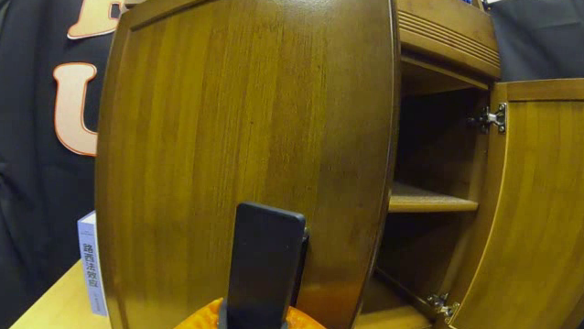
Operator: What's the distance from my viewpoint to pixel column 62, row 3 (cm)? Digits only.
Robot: 43
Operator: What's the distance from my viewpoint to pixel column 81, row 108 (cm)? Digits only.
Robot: 50
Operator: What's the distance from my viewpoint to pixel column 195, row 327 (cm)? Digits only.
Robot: 10
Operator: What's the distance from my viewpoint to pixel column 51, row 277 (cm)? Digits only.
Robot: 50
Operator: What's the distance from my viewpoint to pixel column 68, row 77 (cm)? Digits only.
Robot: 47
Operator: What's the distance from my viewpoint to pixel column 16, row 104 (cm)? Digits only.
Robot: 43
